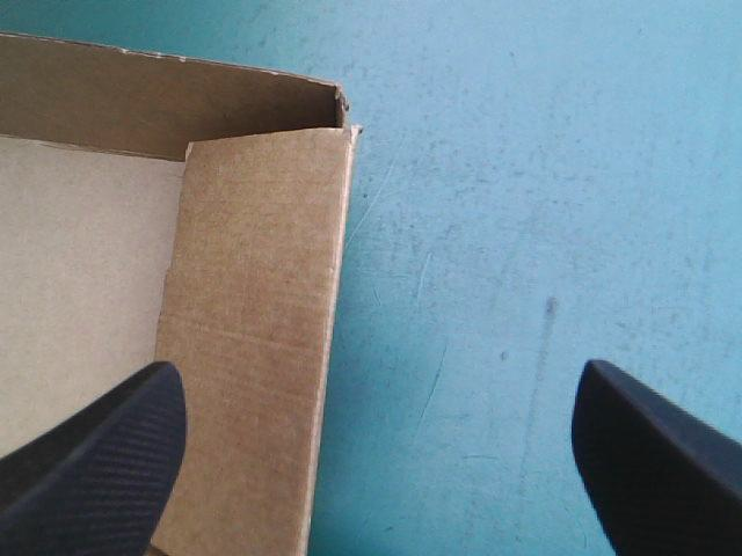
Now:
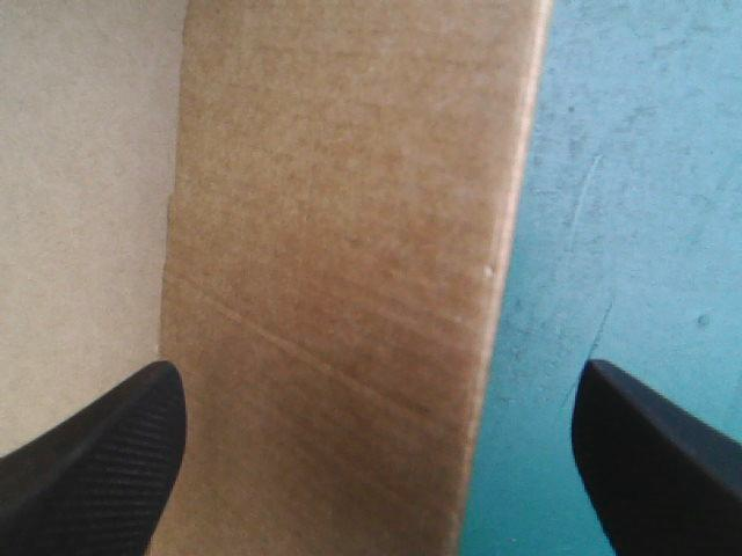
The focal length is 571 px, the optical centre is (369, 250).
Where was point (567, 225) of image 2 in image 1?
[415, 296]
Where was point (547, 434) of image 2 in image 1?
[412, 442]
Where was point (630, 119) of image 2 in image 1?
[446, 232]
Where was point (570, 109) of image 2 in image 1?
[411, 226]
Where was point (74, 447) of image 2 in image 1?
on the gripper
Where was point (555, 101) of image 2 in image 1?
[402, 221]
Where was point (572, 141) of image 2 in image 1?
[413, 245]
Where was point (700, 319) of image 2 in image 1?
[502, 354]
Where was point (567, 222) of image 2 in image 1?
[414, 294]
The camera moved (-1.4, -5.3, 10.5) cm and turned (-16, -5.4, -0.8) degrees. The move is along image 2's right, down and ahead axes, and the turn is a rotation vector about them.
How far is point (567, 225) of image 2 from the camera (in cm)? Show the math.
Match in image 1: (415, 296)
Lens distortion: small
Corrected for the turn = (415, 296) rotated by (16, 5.4, 0.8) degrees = (472, 135)
Disparity in x = 472 - 567 = -95 px
Pixels from centre = 472 - 369 = 103 px
Depth = (focal length * move right - pixels from centre * move ahead) / disparity = (571 * (-1.4) - 103 * 10.5) / (-95) = (-799.4 - 1081.5) / (-95) = -1880.9 / (-95) = 19.8 cm
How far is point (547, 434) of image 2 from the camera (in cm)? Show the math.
Match in image 1: (412, 442)
Lens distortion: small
Corrected for the turn = (412, 442) rotated by (16, 5.4, 0.8) degrees = (462, 278)
Disparity in y = 278 - 434 = -156 px
Pixels from centre = 278 - 250 = 28 px
Depth = (focal length * move down - pixels from centre * move ahead) / disparity = (571 * (-5.3) - 28 * 10.5) / (-156) = (-3026.3 - 294) / (-156) = -3320.3 / (-156) = 21.3 cm
